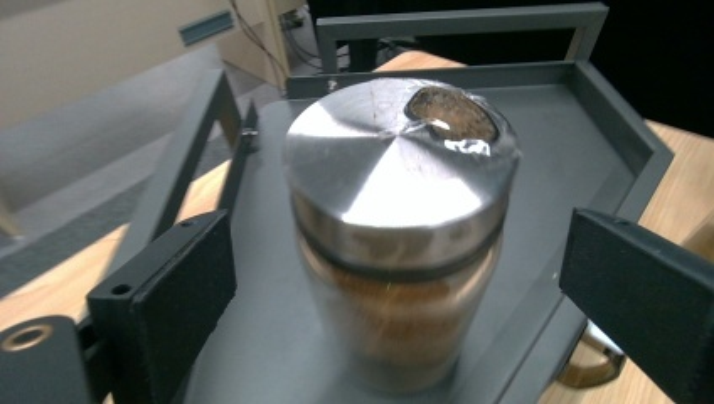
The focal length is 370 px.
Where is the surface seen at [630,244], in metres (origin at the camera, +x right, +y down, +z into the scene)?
(0.056, 0.009, 0.073)

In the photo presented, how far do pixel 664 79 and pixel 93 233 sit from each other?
1537 mm

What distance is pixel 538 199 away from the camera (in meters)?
0.200

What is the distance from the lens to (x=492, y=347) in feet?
0.498

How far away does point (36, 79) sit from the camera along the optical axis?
1.101m

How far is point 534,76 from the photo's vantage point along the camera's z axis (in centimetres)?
26.6

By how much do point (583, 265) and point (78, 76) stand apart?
150.4cm

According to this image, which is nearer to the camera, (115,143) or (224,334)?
(224,334)

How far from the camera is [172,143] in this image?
0.159m

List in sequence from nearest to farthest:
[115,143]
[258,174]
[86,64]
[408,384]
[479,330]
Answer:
[408,384] < [479,330] < [258,174] < [86,64] < [115,143]

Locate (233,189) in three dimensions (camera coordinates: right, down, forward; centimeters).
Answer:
(-6.9, -0.7, 20.7)

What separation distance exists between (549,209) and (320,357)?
0.141m

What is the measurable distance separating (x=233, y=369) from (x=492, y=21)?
251 millimetres

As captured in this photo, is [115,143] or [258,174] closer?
[258,174]

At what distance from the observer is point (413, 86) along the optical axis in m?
0.099

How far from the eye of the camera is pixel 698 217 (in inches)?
12.75

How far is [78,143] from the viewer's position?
1597 millimetres

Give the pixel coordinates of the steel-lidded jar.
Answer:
(401,244)
